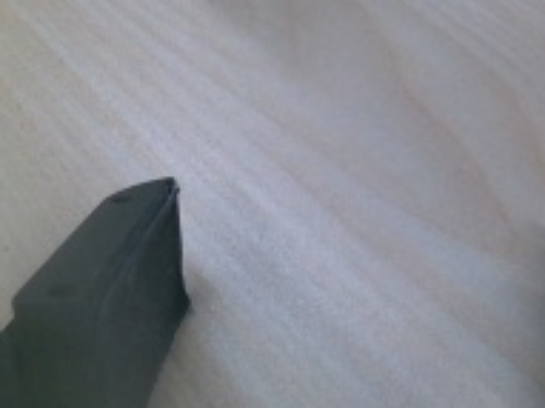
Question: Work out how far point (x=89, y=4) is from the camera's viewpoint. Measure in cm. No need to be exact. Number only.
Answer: 15

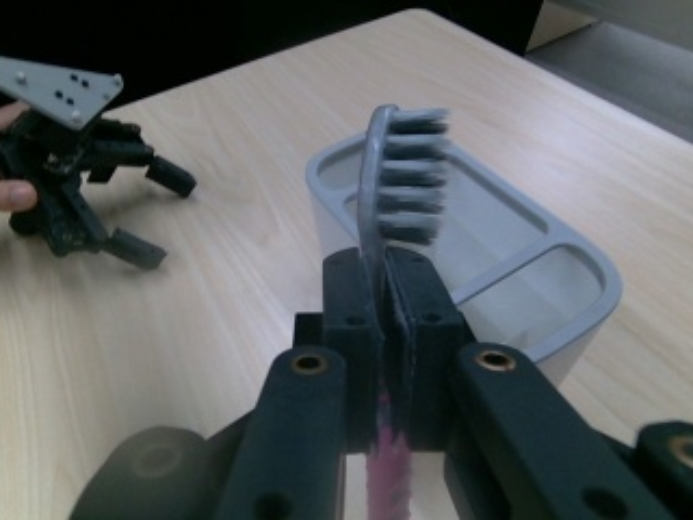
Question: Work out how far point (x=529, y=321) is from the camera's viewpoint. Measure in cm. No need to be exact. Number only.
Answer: 24

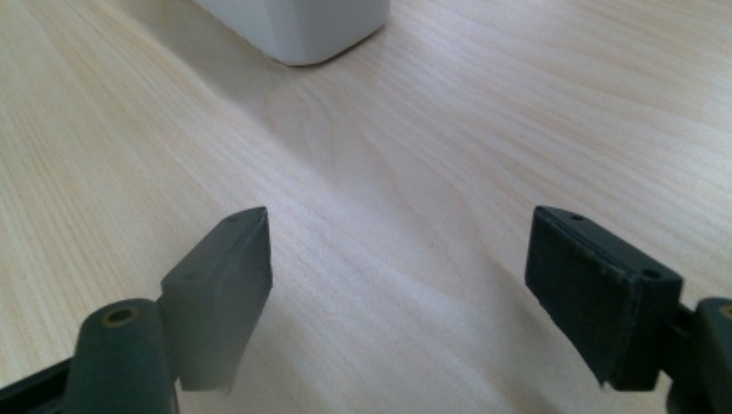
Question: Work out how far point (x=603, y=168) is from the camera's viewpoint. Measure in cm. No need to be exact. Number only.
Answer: 14

